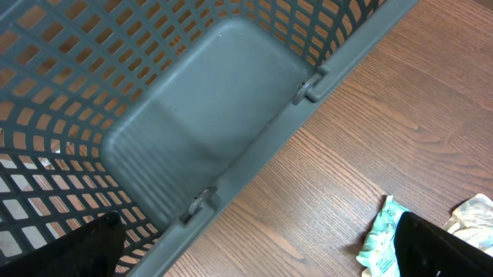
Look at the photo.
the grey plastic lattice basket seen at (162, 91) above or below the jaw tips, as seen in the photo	above
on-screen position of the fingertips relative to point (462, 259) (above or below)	above
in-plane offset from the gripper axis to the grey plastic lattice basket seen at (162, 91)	155 mm left; 48 mm down
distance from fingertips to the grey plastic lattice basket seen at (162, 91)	405 mm
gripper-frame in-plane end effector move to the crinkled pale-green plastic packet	181 mm right; 229 mm down
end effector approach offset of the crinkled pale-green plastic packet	167 mm
